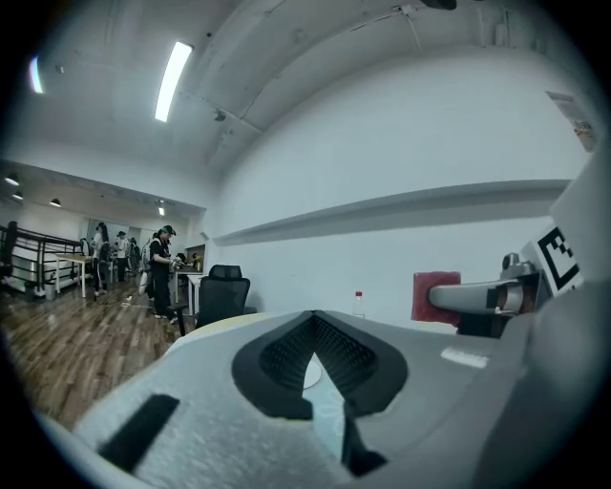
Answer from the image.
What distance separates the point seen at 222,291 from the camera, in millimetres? 1309
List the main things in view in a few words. Gripper, chair, bottle, people, tables, railing, lights
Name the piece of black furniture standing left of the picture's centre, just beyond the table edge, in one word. Chair
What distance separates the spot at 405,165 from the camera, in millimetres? 670
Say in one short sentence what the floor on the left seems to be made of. The floor seems to be made of wood planks.
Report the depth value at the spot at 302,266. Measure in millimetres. 1240
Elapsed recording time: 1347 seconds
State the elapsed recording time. 1347 seconds
